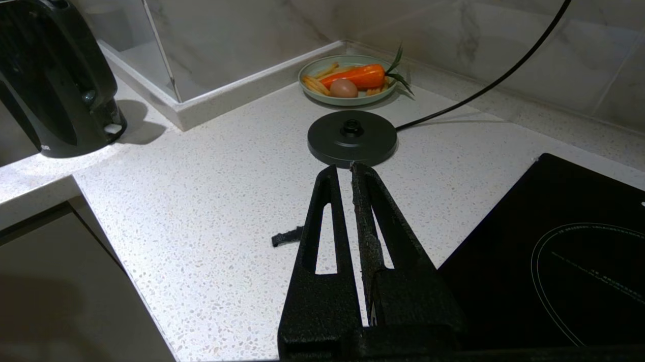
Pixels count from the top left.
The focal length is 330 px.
Please identify which of the spot at pixel (x=215, y=245) and the spot at pixel (x=140, y=173) is nearest the camera.
(A) the spot at pixel (x=215, y=245) (B) the spot at pixel (x=140, y=173)
A

Figure out whether the spot at pixel (x=417, y=62) or the spot at pixel (x=586, y=139) is nearer the camera.
(A) the spot at pixel (x=417, y=62) (B) the spot at pixel (x=586, y=139)
B

I want to know how far the spot at pixel (x=532, y=138) is from the camera.
(A) 10.1 inches (B) 20.4 inches
B

From the camera, how far is the spot at pixel (x=591, y=184)?
(A) 34.6 inches (B) 17.1 inches (C) 4.2 inches (D) 8.4 inches
B

Need depth of the spot at pixel (x=347, y=182) from the camera.
(A) 18.2 inches (B) 38.3 inches (C) 26.4 inches
A

